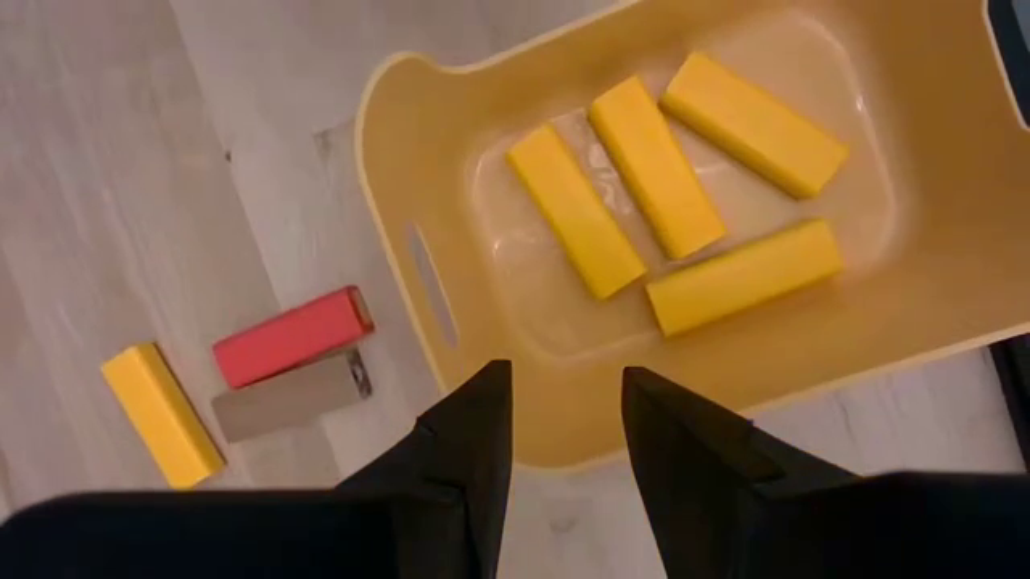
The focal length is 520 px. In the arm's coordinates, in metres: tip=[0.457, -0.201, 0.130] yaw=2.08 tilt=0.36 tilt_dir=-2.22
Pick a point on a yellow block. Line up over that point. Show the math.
Yellow block: at (728, 110)
Going straight down, the gripper lands at: (583, 326)
Error right in the image ≈ 0.058 m
Error up in the image ≈ 0.089 m
Image right, in the arm's axes = (cos(yaw), sin(yaw)) = (cos(2.08), sin(2.08)) = (-0.487, 0.873)
Image up, in the arm's axes = (-sin(yaw), cos(yaw)) = (-0.873, -0.487)
Move = error right * image right + error up * image up = 0.058 * (-0.487, 0.873) + 0.089 * (-0.873, -0.487) = (-0.106, 0.007) m
Goal = tip + move = (0.457, -0.201) + (-0.106, 0.007) = (0.351, -0.194) m
Length of the move = sqrt((-0.106)^2 + 0.007^2) = 0.106 m
Lined up before the move (within 0.02 m)? 0.106 >= 0.02, so no
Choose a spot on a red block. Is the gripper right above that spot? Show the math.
Red block: at (327, 324)
Going straight down, the gripper lands at: (583, 326)
Error right in the image ≈ -0.117 m
Error up in the image ≈ 0.000 m
Image right, in the arm's axes = (cos(yaw), sin(yaw)) = (cos(2.08), sin(2.08)) = (-0.487, 0.873)
Image up, in the arm's axes = (-sin(yaw), cos(yaw)) = (-0.873, -0.487)
Move = error right * image right + error up * image up = -0.117 * (-0.487, 0.873) + 0.000 * (-0.873, -0.487) = (0.057, -0.102) m
Goal = tip + move = (0.457, -0.201) + (0.057, -0.102) = (0.514, -0.303) m
Length of the move = sqrt(0.057^2 + (-0.102)^2) = 0.117 m
Lined up (within 0.02 m)? 0.117 >= 0.02, so no
